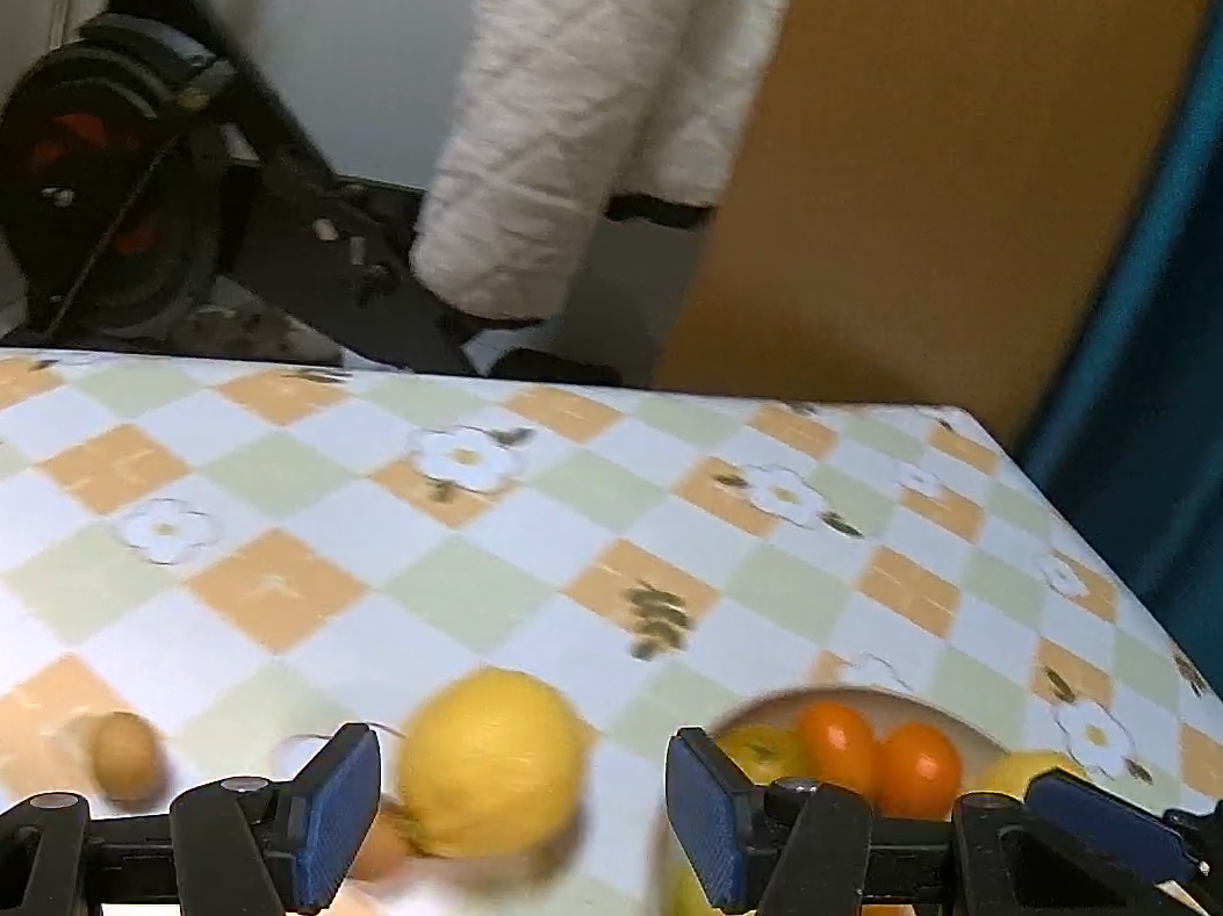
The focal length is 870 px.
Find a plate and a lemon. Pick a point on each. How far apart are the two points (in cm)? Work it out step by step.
Plate: pixel (889, 698), depth ≈ 32.2 cm
Lemon: pixel (495, 761), depth ≈ 24.1 cm
Difference in the image plane ≈ 15.4 cm
Depth difference = 32.2 - 24.1 = 8.1 cm
Straight-line distance = √(difference in the image plane² + depth difference²) = √(15.4² + 8.1²) = 17.4 cm
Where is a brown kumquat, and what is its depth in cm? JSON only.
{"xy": [126, 756], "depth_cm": 24.2}
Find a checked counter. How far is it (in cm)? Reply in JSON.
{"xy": [258, 499], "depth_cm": 37.7}
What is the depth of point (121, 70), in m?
0.946
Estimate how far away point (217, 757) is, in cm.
27.3
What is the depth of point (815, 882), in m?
0.079
